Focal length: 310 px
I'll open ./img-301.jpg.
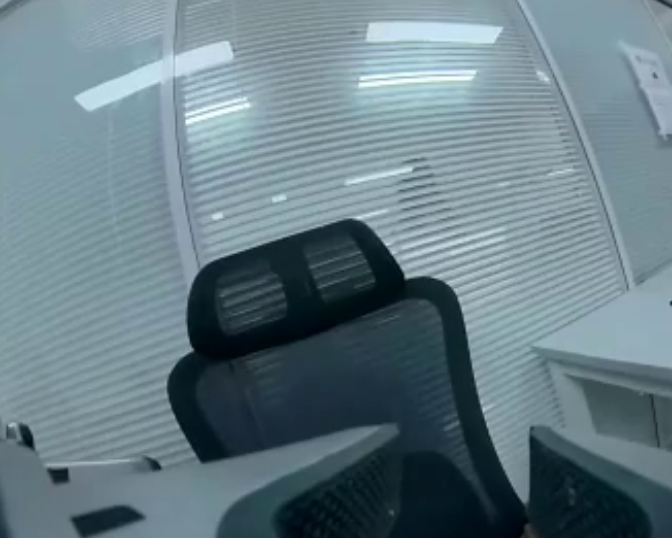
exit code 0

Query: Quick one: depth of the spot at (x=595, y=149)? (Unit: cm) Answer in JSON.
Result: {"answer_cm": 70.6}
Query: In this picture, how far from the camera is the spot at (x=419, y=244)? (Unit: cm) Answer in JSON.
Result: {"answer_cm": 67.1}
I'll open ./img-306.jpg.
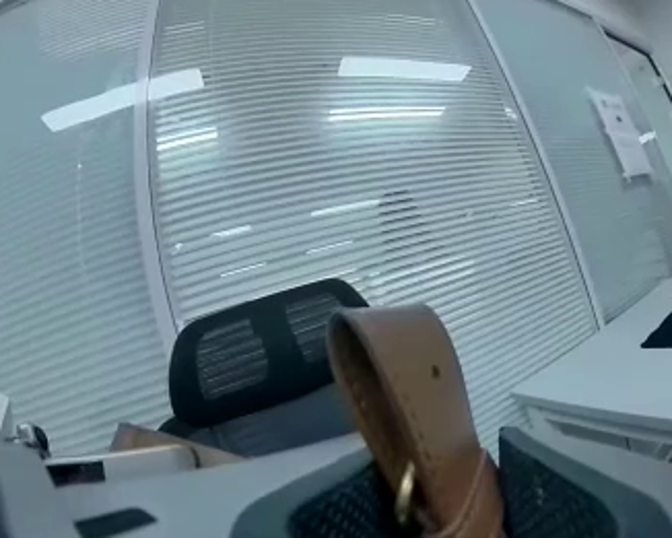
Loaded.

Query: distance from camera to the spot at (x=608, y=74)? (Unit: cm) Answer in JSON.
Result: {"answer_cm": 105.1}
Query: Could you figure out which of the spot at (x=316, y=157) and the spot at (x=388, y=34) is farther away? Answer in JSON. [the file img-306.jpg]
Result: {"answer": "spot at (x=388, y=34)"}
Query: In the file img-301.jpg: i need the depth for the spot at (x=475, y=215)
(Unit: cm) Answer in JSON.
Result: {"answer_cm": 68.0}
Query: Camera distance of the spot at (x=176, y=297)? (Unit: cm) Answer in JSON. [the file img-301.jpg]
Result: {"answer_cm": 66.2}
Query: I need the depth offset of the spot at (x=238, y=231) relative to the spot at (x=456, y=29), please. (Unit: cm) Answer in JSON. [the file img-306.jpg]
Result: {"answer_cm": -21.9}
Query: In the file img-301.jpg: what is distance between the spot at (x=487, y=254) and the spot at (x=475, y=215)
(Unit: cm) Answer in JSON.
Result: {"answer_cm": 10.0}
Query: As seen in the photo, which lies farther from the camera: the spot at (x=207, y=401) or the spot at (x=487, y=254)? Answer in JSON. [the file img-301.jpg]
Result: {"answer": "spot at (x=487, y=254)"}
